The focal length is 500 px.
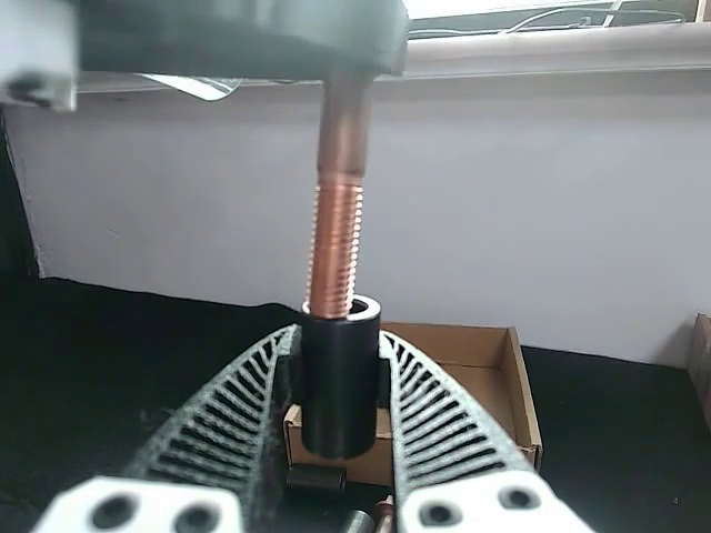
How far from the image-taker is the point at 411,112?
447 millimetres

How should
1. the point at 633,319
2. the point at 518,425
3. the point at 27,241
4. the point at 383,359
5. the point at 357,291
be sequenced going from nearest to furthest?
the point at 383,359, the point at 518,425, the point at 633,319, the point at 357,291, the point at 27,241

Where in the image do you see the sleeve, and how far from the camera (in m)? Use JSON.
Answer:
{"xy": [336, 405], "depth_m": 0.125}

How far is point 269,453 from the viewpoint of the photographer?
94mm

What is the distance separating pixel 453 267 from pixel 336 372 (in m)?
0.372

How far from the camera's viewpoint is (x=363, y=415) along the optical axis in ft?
0.418

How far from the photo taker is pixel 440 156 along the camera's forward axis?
0.450 metres

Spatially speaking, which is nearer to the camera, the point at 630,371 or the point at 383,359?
the point at 383,359

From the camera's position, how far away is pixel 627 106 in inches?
15.22

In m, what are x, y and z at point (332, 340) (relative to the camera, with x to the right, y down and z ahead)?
(-0.004, 0.019, 0.119)

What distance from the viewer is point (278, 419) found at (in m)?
0.103

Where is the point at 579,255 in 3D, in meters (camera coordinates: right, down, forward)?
(0.195, -0.003, 0.435)

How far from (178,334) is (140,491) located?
0.489 metres

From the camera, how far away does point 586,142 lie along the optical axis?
15.95 inches

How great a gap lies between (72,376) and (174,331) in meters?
0.107

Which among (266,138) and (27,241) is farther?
(27,241)

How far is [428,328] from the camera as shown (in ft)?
1.460

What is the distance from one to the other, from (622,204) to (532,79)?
124 mm
